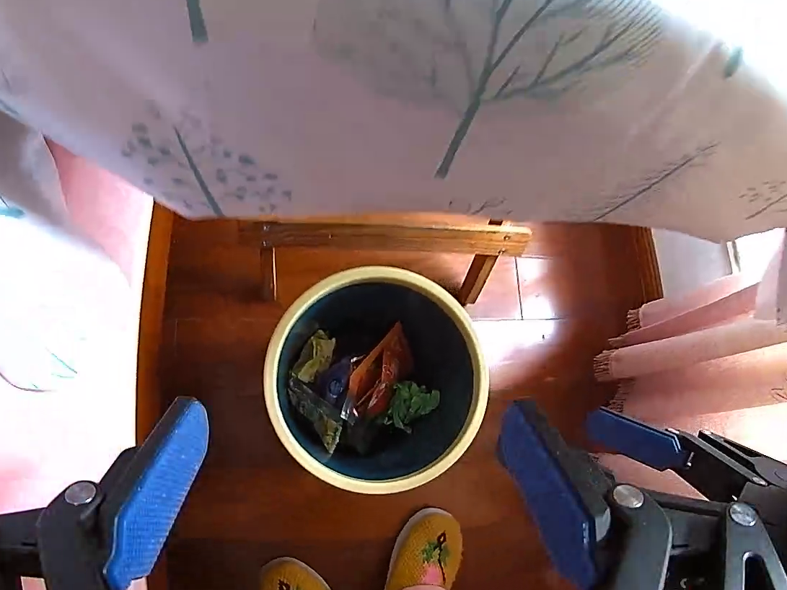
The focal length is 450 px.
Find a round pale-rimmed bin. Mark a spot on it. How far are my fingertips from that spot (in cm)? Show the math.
Where the fingertips would meet: pixel (348, 403), depth ≈ 13.1 cm
Round pale-rimmed bin: pixel (369, 298), depth ≈ 51.6 cm
Forward = object depth − fingertip depth = 51.6 − 13.1 = 38.5 cm
Right of the fingertips ≈ 2.4 cm
Down from the fingertips ≈ -2.2 cm
Total distance = √(forward² + right² + down²) = √(38.5² + 2.4² + (-2.2)²) = 38.6 cm
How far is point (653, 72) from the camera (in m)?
0.103
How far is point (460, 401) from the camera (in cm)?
48.4
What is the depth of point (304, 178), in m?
0.178
